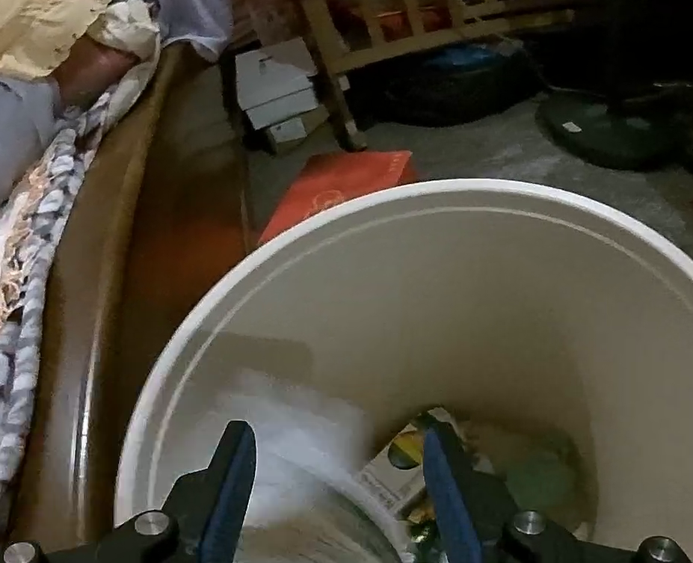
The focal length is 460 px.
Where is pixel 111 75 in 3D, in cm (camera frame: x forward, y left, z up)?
(44.8, 26.9, 24.5)

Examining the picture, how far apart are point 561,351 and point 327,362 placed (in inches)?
5.62

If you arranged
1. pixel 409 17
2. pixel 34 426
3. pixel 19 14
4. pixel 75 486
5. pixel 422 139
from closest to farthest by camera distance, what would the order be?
pixel 75 486 < pixel 34 426 < pixel 19 14 < pixel 409 17 < pixel 422 139

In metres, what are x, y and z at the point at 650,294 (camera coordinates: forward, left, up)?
(0.178, -0.138, -0.003)

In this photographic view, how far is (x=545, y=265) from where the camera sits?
221 mm

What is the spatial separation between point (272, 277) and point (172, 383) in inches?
2.73

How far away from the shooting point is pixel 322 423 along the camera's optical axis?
28.3cm

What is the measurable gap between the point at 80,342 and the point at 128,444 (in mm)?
95

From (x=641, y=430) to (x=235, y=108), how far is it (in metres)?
1.071

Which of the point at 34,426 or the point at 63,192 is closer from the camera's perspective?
the point at 34,426

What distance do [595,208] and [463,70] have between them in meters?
0.860

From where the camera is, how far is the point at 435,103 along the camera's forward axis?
981 mm

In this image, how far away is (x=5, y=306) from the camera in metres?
0.274

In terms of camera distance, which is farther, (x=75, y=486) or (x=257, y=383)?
(x=257, y=383)

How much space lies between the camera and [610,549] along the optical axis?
6.6 centimetres

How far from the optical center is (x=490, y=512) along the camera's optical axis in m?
0.079

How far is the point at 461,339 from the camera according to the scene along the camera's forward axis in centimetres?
28.4

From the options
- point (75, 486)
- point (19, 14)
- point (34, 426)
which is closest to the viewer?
point (75, 486)

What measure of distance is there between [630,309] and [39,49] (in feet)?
1.785

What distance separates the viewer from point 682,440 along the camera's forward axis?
16.8cm

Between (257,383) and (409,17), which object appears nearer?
(257,383)

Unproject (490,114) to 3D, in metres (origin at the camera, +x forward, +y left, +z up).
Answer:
(1.024, -0.346, 0.404)

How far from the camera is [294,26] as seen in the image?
1.267m
